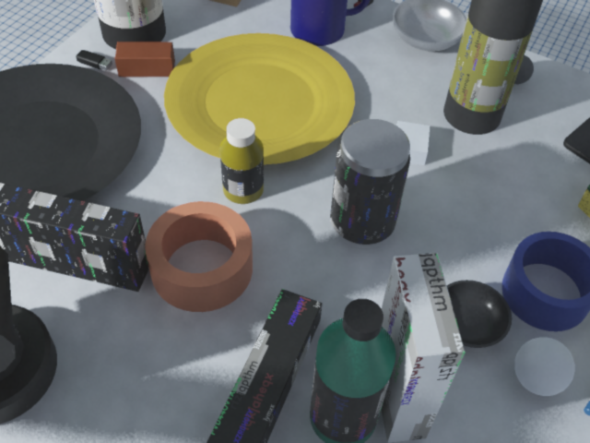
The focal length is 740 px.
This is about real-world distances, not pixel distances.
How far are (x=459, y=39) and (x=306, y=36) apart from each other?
211mm

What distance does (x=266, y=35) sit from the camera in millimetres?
1015

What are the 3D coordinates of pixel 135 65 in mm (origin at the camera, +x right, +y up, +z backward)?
(-207, 203, -961)

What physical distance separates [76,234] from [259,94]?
34.3cm

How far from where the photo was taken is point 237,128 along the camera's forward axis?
789 millimetres

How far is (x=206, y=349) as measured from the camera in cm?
73.9

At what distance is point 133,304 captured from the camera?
76.9 centimetres

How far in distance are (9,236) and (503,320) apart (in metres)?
0.510

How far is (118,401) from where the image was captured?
704 millimetres

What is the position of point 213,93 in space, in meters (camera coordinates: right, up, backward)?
(-0.106, 0.166, -0.958)

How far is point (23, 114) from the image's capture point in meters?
0.924

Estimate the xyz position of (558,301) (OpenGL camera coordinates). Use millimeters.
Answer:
(263, -80, -728)

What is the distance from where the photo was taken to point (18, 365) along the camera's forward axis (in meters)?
0.686

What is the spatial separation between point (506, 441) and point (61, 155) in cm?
59.0

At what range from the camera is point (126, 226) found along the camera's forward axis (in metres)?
0.717

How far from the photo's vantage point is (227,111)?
940mm
